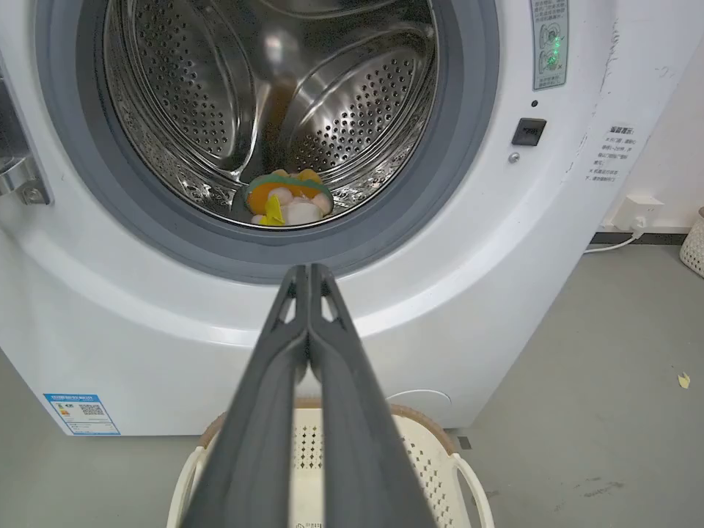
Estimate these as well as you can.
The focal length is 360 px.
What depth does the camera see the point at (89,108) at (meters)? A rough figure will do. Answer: 0.25m
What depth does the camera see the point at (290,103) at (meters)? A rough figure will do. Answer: 0.62m
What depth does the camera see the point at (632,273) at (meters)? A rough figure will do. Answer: 1.03m
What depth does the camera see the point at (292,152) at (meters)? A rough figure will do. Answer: 0.67m
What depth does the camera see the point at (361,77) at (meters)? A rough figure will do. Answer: 0.62m
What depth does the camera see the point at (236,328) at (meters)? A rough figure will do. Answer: 0.40m
